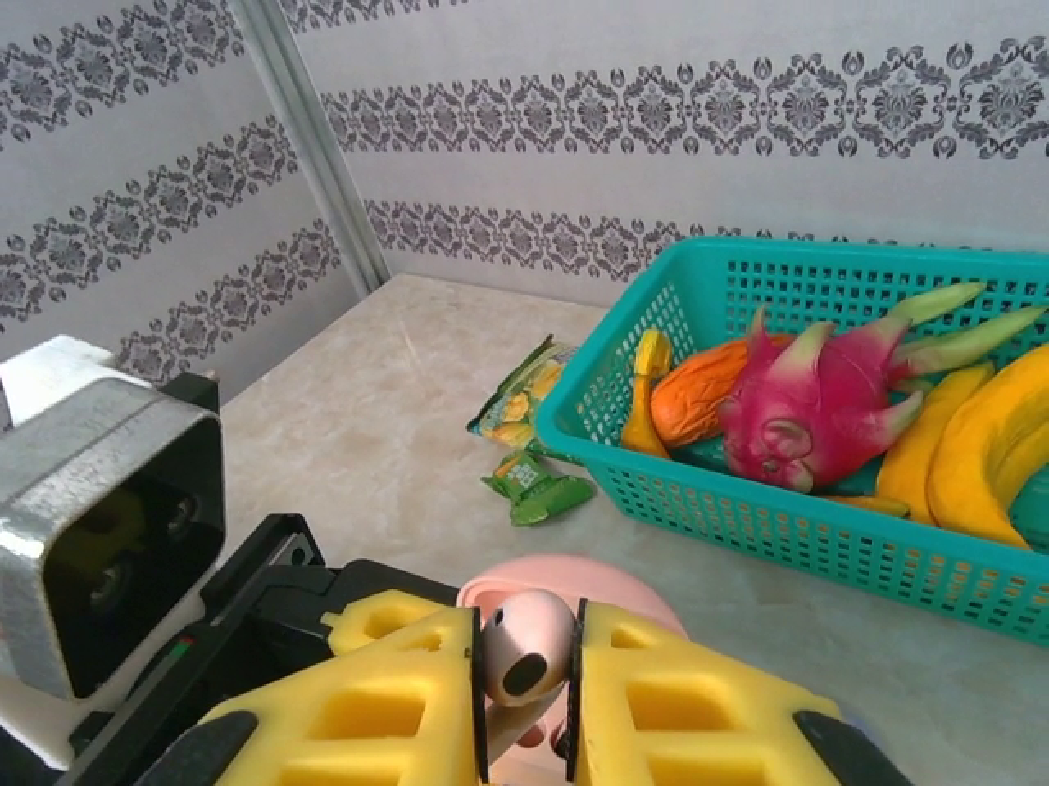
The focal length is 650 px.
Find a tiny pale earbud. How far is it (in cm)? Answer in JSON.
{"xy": [526, 637], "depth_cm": 8.2}
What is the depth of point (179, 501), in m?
0.12
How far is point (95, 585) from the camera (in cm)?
10.2
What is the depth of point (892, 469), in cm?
40.2
